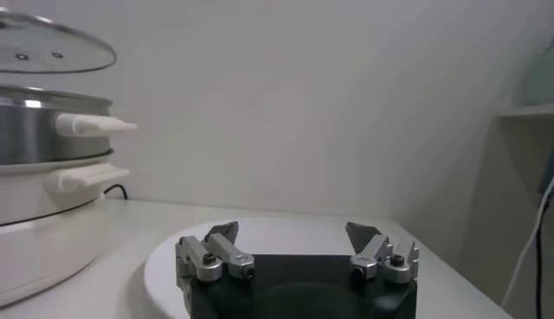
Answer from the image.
Using depth, how far is point 93,198 from point 414,109? In meters, please. Digits only.
Answer: 0.641
which one closer to camera, point 93,198 or point 484,118?
Answer: point 93,198
Measure how much further back point 132,231 is relative to point 421,307. In meters, please. Digits only.
Answer: 0.159
Compute the depth of point 212,171 in camera coordinates. In meters, please. Digits only.
Answer: 0.675
